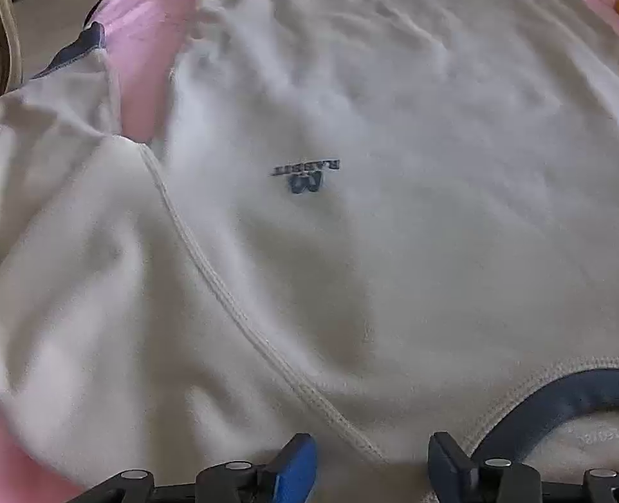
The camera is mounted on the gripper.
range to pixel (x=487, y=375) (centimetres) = 16.2
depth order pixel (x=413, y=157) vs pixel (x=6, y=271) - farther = pixel (x=413, y=157)
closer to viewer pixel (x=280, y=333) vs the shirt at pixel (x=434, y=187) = pixel (x=280, y=333)
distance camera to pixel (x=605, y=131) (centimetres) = 25.3
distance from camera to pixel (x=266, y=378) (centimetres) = 16.8
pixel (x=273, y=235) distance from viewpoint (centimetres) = 20.8
